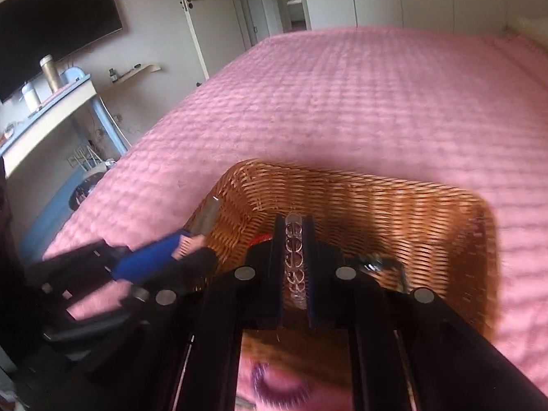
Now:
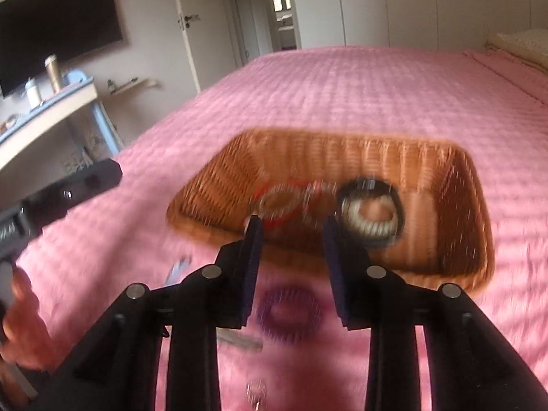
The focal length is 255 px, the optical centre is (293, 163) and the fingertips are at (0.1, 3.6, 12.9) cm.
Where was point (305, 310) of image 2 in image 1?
[296, 381]
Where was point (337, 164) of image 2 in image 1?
[342, 207]
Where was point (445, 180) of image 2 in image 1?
[462, 233]
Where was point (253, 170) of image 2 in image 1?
[248, 207]
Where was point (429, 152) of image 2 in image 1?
[448, 202]
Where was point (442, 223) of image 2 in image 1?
[451, 288]
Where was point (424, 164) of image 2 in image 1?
[441, 215]
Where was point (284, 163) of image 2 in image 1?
[283, 200]
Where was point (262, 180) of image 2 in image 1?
[258, 219]
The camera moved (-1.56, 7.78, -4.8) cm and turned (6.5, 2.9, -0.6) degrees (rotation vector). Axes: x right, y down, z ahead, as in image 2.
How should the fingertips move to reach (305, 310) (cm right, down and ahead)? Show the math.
Match in image 1: (296, 381)
Lens distortion: too large to triangulate
Depth ≈ 18.6 cm
Right of the camera ≈ 1.0 cm
Down from the camera ≈ 12.2 cm
Offset = (right, down, depth) − fingertips = (1.0, 12.2, 18.6) − (0.1, 3.6, 12.9) = (0.9, 8.6, 5.7) cm
If I closed now, would that point be between the fingertips? no
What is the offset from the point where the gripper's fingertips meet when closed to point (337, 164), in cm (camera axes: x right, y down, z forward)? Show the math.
Match in image 1: (342, 207)
Lens distortion: small
Corrected for the turn = (342, 207) rotated by (-6.5, -2.9, 0.6) degrees = (329, 237)
Parallax in y = 237 − 164 = 73 px
Pixels from centre = 237 − 163 = 74 px
Depth = (focal length × move down − pixels from centre × move ahead) / parallax = (255 × 7.78 − 74 × (-4.8)) / 73 = (1983.9 − (-355.2)) / 73 = 2339.1 / 73 = 32.0 cm
Right of the camera = (x − centre x) × depth / focal length = (337 − 293) × 32.0 / 255 = 5.5 cm
Down from the camera = (y − centre y) × depth / focal length = (164 − 163) × 32.0 / 255 = 0.1 cm
Offset = (right, down, depth) − fingertips = (5.5, 0.1, 32.0) − (0.1, 3.6, 12.9) = (5.4, -3.5, 19.1) cm
If I closed now, would that point be between the fingertips? no
